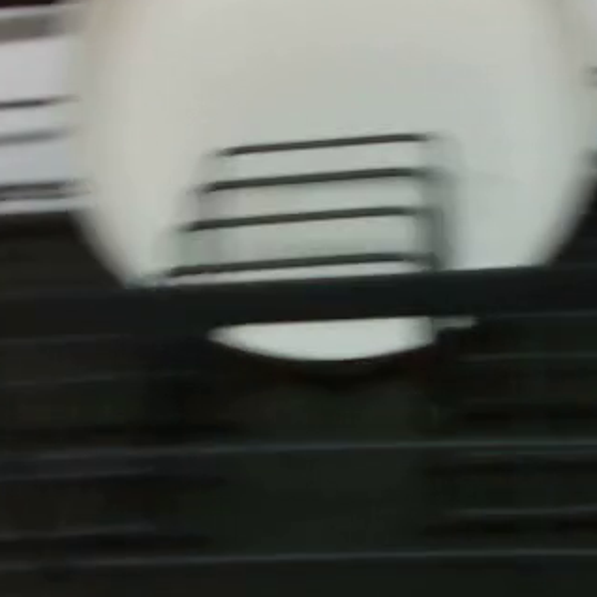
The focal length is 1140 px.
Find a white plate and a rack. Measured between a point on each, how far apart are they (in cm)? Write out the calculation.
White plate: pixel (201, 66), depth ≈ 50.1 cm
Rack: pixel (47, 479), depth ≈ 44.5 cm
Gap across the image ≈ 18.6 cm
Depth gap = 50.1 - 44.5 = 5.6 cm
Total distance = sqrt(gap across the image^2 + depth gap^2) = sqrt(18.6^2 + 5.6^2) = 19.4 cm
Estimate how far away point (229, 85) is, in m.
0.505
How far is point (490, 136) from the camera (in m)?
0.499
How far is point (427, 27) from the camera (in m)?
0.491
